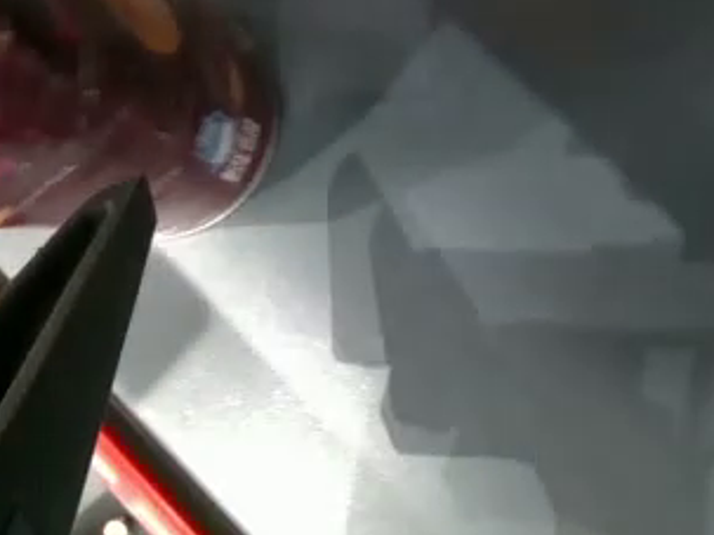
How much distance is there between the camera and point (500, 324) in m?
0.216

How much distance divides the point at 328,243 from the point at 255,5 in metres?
0.076

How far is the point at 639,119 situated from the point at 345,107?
86mm

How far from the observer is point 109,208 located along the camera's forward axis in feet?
0.366

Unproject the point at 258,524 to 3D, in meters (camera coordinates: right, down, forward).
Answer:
(-0.028, 0.073, 0.223)

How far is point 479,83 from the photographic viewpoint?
0.222m

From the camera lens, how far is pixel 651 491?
20.9 cm

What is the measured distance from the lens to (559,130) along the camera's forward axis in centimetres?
21.8

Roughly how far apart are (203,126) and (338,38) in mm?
70

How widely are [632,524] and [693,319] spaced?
0.059 meters

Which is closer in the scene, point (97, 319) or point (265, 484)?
point (97, 319)

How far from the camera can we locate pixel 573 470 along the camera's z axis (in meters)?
0.212

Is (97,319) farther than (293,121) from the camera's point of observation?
No

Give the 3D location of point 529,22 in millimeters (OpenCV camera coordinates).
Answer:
(51, -73, 221)

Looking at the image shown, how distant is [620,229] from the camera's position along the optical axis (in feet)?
0.704

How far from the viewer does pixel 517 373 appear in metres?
0.215

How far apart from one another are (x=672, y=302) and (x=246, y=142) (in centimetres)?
12.6

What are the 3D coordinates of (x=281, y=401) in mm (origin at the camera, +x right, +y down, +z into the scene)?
(-21, 38, 223)

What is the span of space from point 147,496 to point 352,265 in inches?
3.45

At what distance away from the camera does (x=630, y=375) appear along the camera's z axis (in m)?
0.212
